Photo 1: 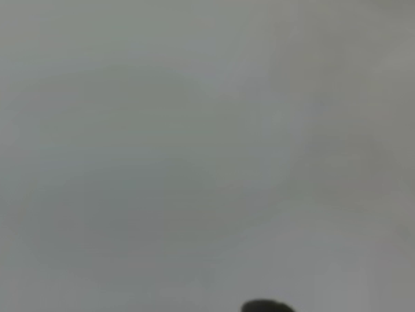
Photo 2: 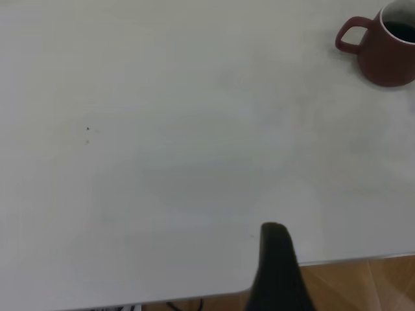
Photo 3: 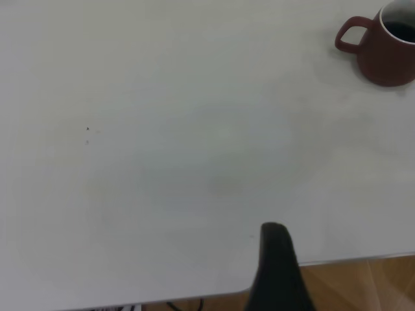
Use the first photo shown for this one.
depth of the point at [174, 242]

The camera is 49.8 cm from the point at [174, 242].

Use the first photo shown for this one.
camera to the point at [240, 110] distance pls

It's about 54.1 cm away.

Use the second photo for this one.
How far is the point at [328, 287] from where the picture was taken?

Depth: 118.9 cm.

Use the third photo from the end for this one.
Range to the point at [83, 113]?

Roughly 53.5 cm.

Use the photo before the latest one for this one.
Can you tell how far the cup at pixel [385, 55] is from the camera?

Depth: 51.4 cm.

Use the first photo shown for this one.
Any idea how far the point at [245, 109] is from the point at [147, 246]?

Around 11.2 cm, point to point.

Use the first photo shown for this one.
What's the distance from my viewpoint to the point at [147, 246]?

Its depth is about 49.7 cm.

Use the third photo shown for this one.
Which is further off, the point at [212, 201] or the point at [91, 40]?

The more distant is the point at [91, 40].

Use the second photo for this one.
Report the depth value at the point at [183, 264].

It's about 46.4 cm away.

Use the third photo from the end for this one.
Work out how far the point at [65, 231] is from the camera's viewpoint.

Somewhere near 49.8 cm.

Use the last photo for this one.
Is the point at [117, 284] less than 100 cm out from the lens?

Yes.

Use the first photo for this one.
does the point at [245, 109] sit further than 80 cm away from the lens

No.

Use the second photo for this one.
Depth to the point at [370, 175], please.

Roughly 50.6 cm.

